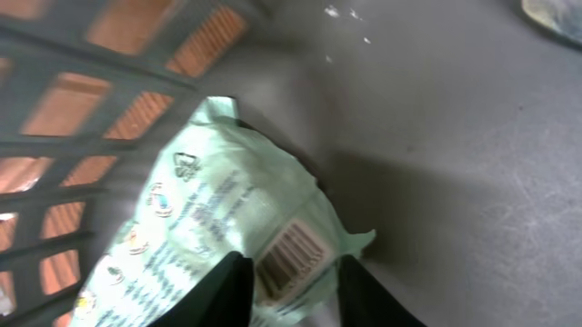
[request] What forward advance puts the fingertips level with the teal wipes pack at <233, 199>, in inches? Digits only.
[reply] 0.3
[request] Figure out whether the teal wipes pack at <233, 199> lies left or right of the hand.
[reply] left
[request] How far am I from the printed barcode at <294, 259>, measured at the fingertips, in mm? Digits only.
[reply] 10
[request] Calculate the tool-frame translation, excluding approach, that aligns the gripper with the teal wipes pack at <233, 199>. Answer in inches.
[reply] 0.7 left, 0.8 up
